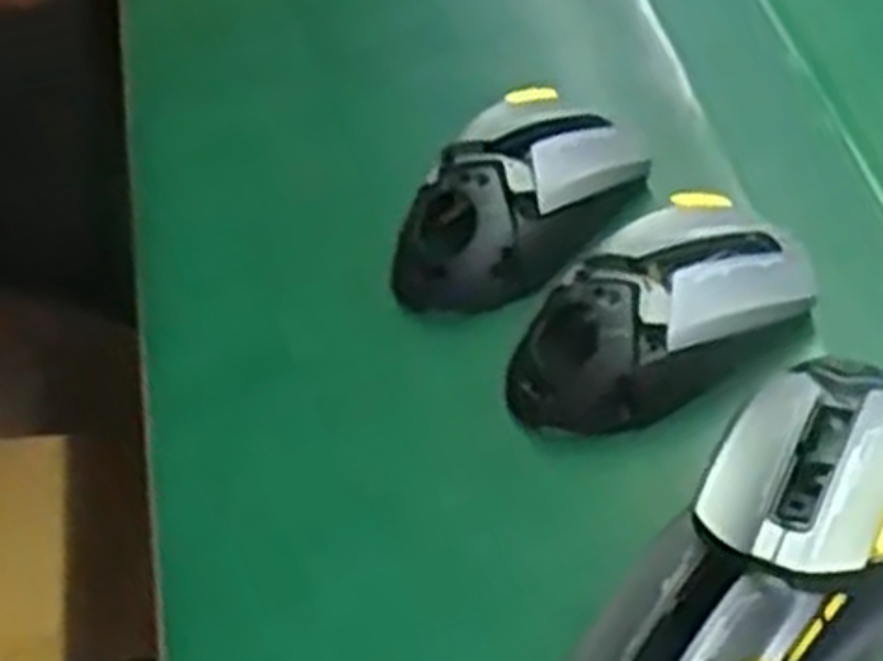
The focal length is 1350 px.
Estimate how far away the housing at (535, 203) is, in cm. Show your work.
Edge pixels: (598, 112), (403, 309)
True size ≈ 11.1 cm
Size in pixels = √((598 − 403)² + (309 − 112)²) = 277 px
Distance = focal length × true size / size in pixels = 1350 × 11.1 / 277 = 54.1 cm
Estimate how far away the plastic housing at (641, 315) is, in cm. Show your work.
Edge pixels: (513, 418), (787, 234)
True size ≈ 12.1 cm
Size in pixels = √((787 − 513)² + (418 − 234)²) = 330 px
Distance = focal length × true size / size in pixels = 1350 × 12.1 / 330 = 49.5 cm
